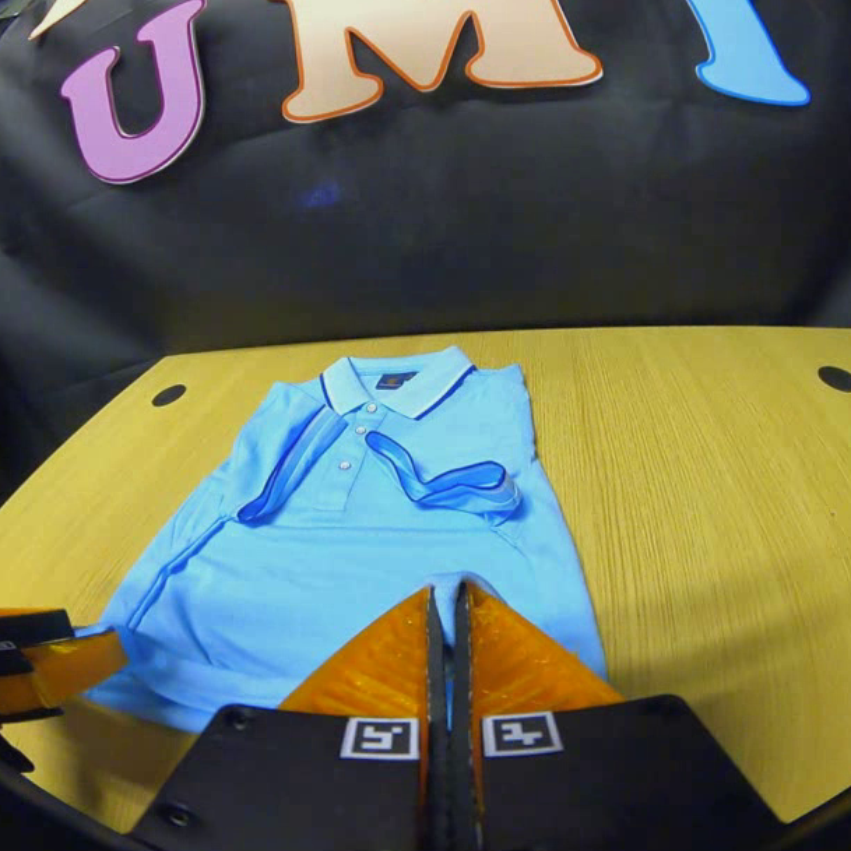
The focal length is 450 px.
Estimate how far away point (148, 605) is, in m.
0.25
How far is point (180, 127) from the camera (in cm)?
37.2
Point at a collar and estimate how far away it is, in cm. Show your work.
Pixel: (442, 368)
Opposite edges: (324, 393), (461, 380)
Size in pixels = sqrt((461 - 324)^2 + (393 - 380)^2) = 138 px
Physical size: about 14.9 cm
Depth = focal length * physical size / size in pixels = 450 * 14.9 / 138 = 48.6 cm
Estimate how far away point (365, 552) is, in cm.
28.6
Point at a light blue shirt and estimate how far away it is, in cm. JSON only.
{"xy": [373, 498], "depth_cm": 33.0}
